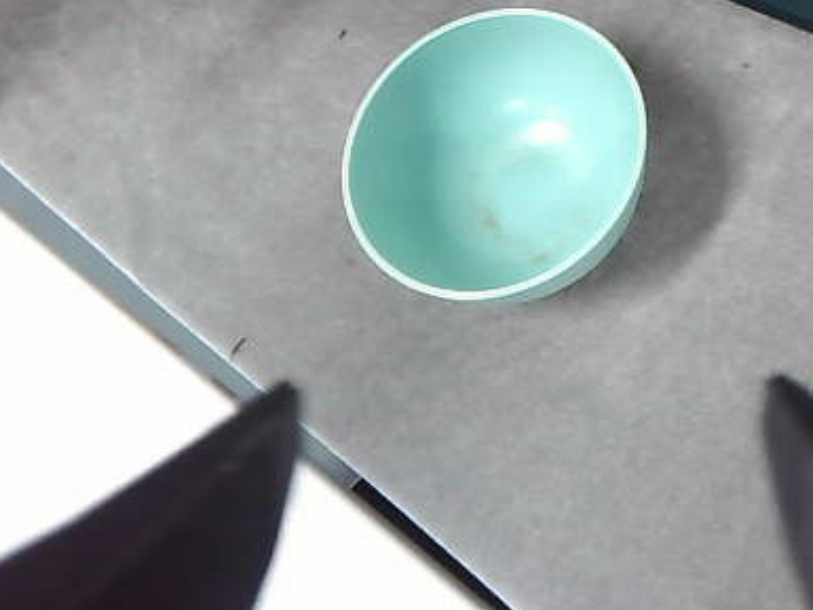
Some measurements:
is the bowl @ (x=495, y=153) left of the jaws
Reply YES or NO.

YES

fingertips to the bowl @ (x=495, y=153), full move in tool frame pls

15 millimetres left, 67 millimetres down and 289 millimetres forward

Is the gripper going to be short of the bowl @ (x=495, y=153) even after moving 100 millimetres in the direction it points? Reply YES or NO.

YES

